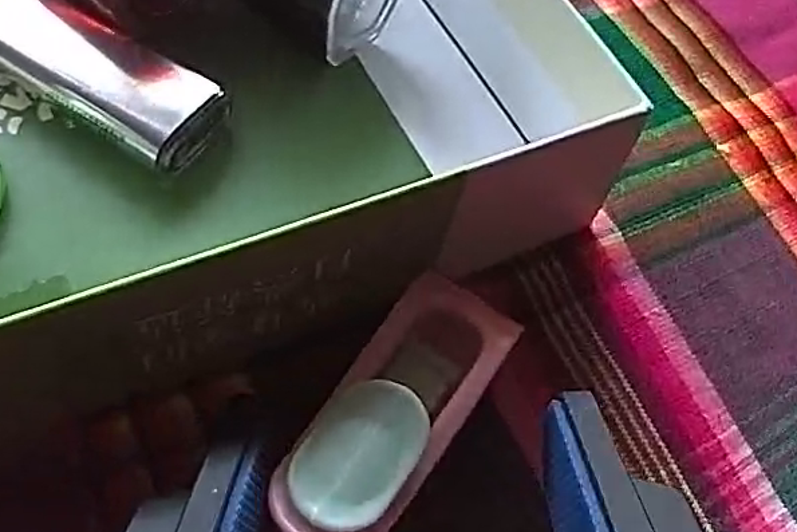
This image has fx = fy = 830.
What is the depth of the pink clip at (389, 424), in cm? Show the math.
Real span: about 1.7 cm
Opposite edges: (338, 387), (437, 459)
Span in pixels = sqrt((437 - 338)^2 + (459 - 387)^2) = 122 px
Distance = focal length * real span / span in pixels = 830 * 1.7 / 122 = 11.6 cm
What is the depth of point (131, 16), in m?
0.157
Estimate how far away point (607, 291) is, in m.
0.151
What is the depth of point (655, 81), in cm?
18.6
